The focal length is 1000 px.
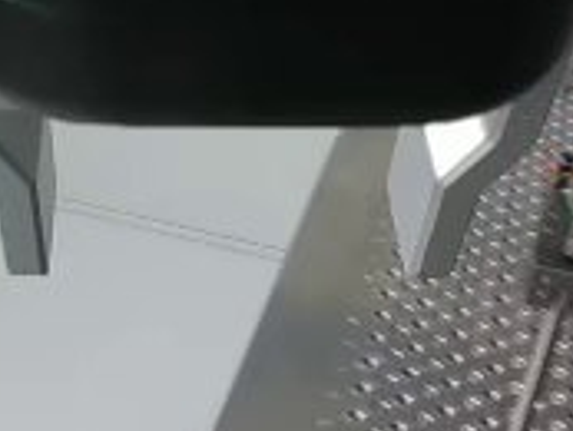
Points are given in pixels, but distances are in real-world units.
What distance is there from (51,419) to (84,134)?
514 millimetres

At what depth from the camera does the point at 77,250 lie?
1.72m

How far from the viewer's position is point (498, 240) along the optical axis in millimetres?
643

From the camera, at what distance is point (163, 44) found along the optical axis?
0.10 meters

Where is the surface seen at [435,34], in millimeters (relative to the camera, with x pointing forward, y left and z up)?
(97, -14, 17)

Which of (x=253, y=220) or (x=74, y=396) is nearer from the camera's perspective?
(x=74, y=396)

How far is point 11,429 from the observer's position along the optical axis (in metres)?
1.39

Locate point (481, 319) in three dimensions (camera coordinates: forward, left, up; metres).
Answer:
(0.577, -0.106, -0.057)

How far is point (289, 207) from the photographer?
1.68 metres

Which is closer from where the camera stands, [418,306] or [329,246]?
[418,306]

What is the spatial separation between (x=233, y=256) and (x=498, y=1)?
1.66 metres

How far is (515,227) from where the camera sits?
0.66m

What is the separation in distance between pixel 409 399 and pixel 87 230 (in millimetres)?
1307

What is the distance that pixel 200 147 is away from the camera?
165.6 centimetres

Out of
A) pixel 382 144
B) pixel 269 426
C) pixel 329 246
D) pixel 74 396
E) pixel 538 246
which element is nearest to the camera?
pixel 538 246

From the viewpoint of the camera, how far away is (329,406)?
1.668 feet

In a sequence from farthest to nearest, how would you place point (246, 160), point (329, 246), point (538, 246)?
point (246, 160), point (329, 246), point (538, 246)

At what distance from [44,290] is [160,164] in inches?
11.31

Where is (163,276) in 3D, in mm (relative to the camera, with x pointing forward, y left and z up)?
(1684, 205, -104)

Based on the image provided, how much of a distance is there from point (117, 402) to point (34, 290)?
0.28 metres

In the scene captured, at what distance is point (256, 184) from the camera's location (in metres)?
1.67

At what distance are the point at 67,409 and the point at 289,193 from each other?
0.51 m

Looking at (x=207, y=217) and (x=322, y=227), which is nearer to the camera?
(x=322, y=227)
